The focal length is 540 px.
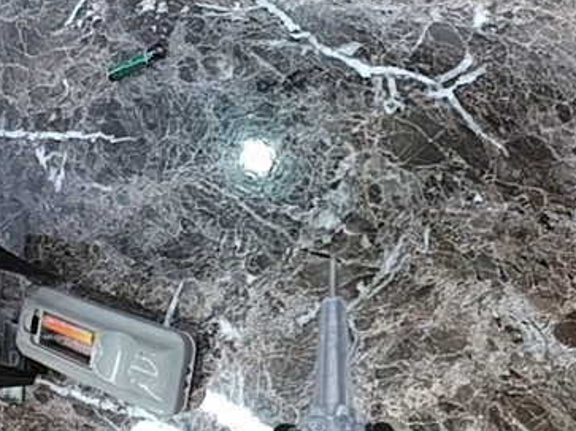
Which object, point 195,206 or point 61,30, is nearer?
point 195,206

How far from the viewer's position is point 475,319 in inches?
9.70

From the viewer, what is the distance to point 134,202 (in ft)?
1.073

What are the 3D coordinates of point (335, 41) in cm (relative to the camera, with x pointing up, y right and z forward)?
(9.8, 2.6, 29.5)

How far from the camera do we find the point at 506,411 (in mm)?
234

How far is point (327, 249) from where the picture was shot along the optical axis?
0.278 m

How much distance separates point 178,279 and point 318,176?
0.327ft

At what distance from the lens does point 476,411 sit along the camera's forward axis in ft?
0.783

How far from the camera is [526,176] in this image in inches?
9.74

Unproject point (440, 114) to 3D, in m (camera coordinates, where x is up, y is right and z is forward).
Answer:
(0.051, 0.078, 0.268)

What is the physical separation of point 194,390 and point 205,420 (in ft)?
0.059

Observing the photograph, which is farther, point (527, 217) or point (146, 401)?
point (146, 401)

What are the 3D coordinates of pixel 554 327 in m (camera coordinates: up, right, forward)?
(-0.055, 0.124, 0.232)

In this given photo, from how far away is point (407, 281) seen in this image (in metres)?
0.261

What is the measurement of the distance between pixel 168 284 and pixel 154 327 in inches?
1.19

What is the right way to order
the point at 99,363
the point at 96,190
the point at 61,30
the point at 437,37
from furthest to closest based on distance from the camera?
the point at 61,30
the point at 96,190
the point at 99,363
the point at 437,37

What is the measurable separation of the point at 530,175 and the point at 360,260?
9.5 cm

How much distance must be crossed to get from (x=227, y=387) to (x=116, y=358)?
64 millimetres

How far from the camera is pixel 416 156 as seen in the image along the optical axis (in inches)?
10.59

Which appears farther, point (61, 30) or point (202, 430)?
point (61, 30)

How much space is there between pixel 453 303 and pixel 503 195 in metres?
0.058

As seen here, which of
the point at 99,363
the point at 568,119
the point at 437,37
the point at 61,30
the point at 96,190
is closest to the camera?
the point at 568,119

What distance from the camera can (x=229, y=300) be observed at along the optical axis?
0.294m
